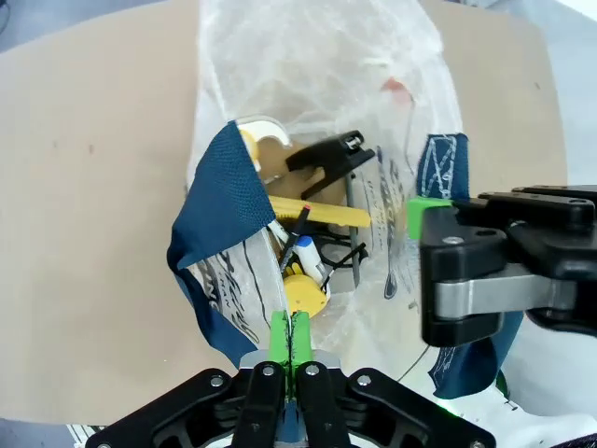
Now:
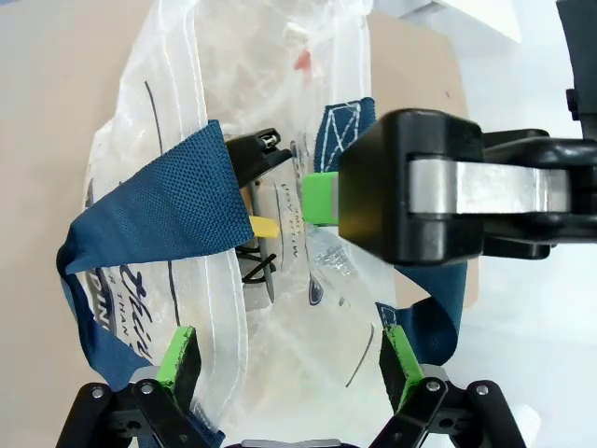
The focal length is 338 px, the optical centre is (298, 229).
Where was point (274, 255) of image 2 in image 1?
[364, 244]
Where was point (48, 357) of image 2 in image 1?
[148, 319]
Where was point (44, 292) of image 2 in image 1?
[150, 263]
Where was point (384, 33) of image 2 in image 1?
[473, 28]
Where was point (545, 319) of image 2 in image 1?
out of view
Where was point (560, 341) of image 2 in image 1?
out of view
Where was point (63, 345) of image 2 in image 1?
[163, 310]
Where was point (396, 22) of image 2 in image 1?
[485, 18]
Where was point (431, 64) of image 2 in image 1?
[522, 60]
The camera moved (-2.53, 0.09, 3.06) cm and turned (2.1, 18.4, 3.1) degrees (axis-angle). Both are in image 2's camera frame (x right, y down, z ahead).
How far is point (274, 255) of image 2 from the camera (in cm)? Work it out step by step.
Match in image 1: (364, 244)
Lens distortion: small
Corrected for the turn = (364, 244) rotated by (-2.1, -18.4, -3.1) degrees = (256, 256)
Parallax in x = 256 - 274 = -18 px
Pixels from centre = 256 - 298 = -42 px
Depth = (focal length · move right - pixels from centre · move ahead) / parallax = (338 · (-2.53) - (-42) · 3.06) / (-18) = (-855.14 - (-128.52)) / (-18) = -726.62 / (-18) = 40.4 cm
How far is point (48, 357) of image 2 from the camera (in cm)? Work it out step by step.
Match in image 1: (148, 319)
Lens distortion: too large to triangulate
Depth by eye ≈ 29.0 cm
